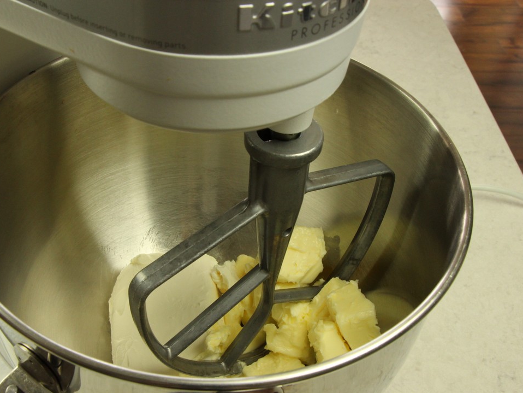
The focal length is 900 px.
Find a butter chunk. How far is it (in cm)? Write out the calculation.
Location: (353, 315)
Opposite edges: (339, 288), (366, 342)
Size in pixels = √((366 - 339)² + (342 - 288)²) = 60 px
Actual size ≈ 2.9 cm
Distance from the camera = focal length × actual size / size in pixels = 900 × 2.9 / 60 = 43.5 cm
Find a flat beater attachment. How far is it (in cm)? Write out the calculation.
Location: (272, 237)
Opposite edges: (158, 357), (368, 160)
Size in pixels = √((368 - 158)² + (357 - 160)²) = 288 px
Actual size ≈ 12.1 cm
Distance from the camera = focal length × actual size / size in pixels = 900 × 12.1 / 288 = 37.8 cm
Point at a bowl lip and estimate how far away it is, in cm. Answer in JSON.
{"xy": [203, 380], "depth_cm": 32.3}
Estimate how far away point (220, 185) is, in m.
0.532
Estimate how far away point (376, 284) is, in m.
0.480
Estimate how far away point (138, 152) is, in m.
0.514
